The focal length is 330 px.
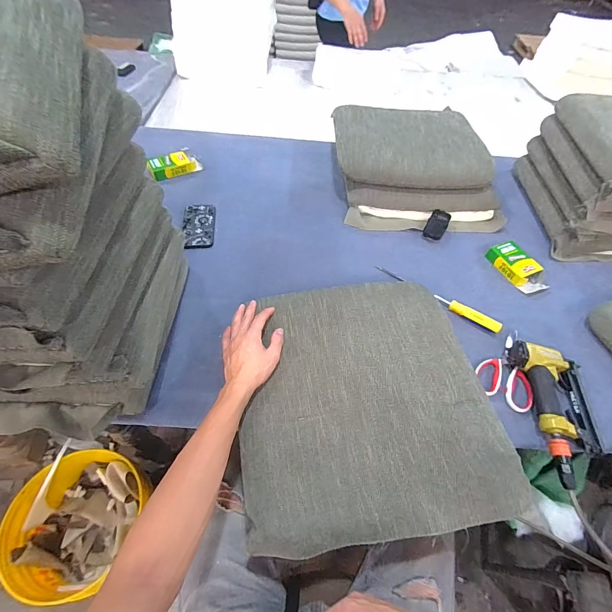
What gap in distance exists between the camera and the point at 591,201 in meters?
0.790

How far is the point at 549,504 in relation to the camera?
78.2 cm

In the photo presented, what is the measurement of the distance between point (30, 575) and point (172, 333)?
72.6cm

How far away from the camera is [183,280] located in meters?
0.750

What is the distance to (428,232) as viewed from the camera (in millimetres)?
894

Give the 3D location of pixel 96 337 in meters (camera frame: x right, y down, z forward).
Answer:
(-0.289, 0.043, 0.459)

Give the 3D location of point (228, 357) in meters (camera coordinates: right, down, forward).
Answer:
(-0.136, 0.090, 0.580)

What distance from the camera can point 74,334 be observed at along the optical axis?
425 mm

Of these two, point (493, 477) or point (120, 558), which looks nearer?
point (120, 558)

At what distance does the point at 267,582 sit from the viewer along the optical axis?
0.556m

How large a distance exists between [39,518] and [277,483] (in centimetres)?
80.9

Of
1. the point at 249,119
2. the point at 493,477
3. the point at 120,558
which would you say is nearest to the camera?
the point at 120,558

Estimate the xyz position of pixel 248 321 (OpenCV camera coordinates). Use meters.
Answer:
(-0.107, 0.029, 0.611)

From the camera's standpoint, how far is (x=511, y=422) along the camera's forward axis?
62.0 centimetres

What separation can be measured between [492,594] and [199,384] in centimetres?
117.4

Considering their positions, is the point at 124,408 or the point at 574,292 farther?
the point at 574,292

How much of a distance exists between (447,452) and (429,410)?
68 mm

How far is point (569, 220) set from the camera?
86.4 centimetres

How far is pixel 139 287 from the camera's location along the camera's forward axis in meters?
0.569

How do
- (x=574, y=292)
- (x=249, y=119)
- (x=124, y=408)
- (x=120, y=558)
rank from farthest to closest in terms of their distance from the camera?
(x=249, y=119)
(x=574, y=292)
(x=124, y=408)
(x=120, y=558)

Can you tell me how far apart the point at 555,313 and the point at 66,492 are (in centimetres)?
135.4

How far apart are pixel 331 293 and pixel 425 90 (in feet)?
5.691

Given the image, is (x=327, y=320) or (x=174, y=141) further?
(x=174, y=141)
